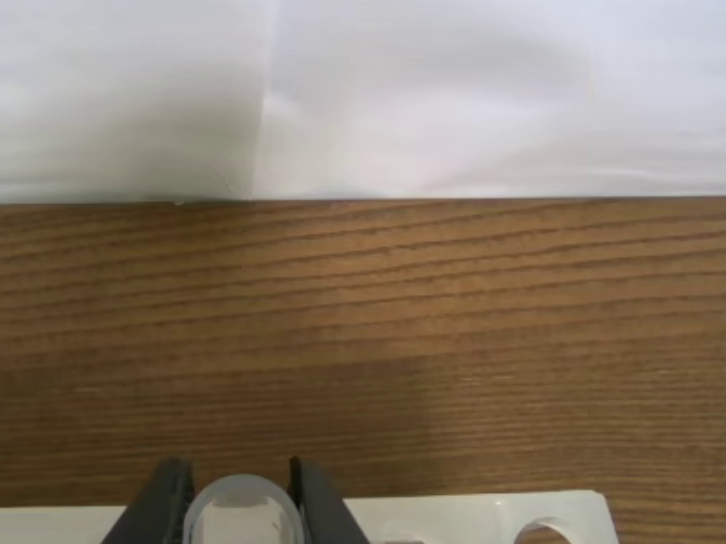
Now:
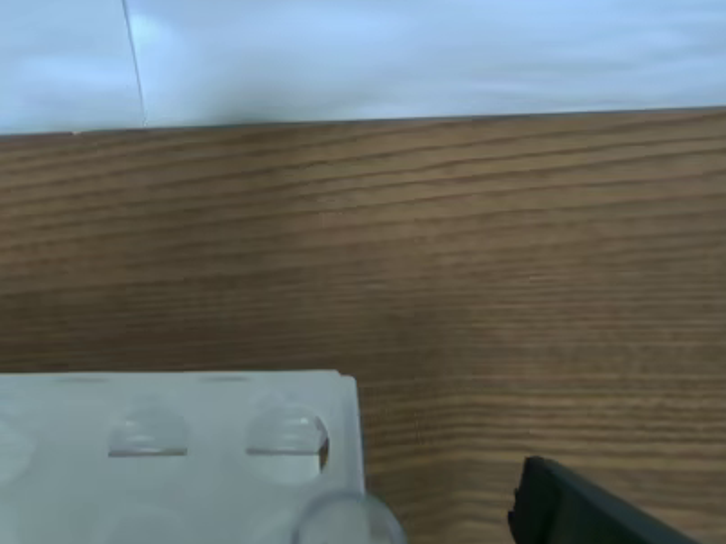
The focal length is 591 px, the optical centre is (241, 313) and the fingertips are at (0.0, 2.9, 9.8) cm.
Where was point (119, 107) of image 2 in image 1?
[228, 178]
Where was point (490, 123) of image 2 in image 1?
[600, 205]
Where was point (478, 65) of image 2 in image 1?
[603, 151]
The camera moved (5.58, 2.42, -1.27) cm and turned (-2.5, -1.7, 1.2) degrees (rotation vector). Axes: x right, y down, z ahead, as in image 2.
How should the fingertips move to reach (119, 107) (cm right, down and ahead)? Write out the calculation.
Same point in image 1: (228, 178)
Lens distortion: small
Without the rotation = (228, 178) rotated by (2.5, 1.7, -1.2) degrees = (242, 151)
Parallax in x = 242 - 119 = 123 px
Pixels from centre = 242 - 241 = 1 px
Depth = (focal length * move right - pixels from centre * move ahead) / parallax = (591 * 5.58 - 1 * (-1.27)) / 123 = (3297.78 - (-1.27)) / 123 = 3299.05 / 123 = 26.8 cm
Right of the camera = (x - centre x) * depth / focal length = (119 - 241) * 26.8 / 591 = -5.5 cm
Down from the camera = (y - centre y) * depth / focal length = (107 - 313) * 26.8 / 591 = -9.3 cm
Offset = (right, down, depth) - fingertips = (-5.5, -9.3, 26.8) - (0.0, 2.9, 9.8) = (-5.5, -12.2, 17.0) cm
Between the fingers? no
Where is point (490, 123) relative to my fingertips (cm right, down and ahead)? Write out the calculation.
Same point in image 1: (600, 205)
Lens distortion: small
Without the rotation = (600, 205) rotated by (2.5, 1.7, -1.2) degrees = (625, 168)
Parallax in x = 625 - 490 = 135 px
Pixels from centre = 625 - 241 = 384 px
Depth = (focal length * move right - pixels from centre * move ahead) / parallax = (591 * 5.58 - 384 * (-1.27)) / 135 = (3297.78 - (-487.68)) / 135 = 3785.46 / 135 = 28.0 cm
Right of the camera ~ 12.0 cm
Down from the camera ~ -9.1 cm
Offset = (right, down, depth) - fingertips = (12.0, -9.1, 28.0) - (0.0, 2.9, 9.8) = (12.0, -12.0, 18.2) cm
Between the fingers? no
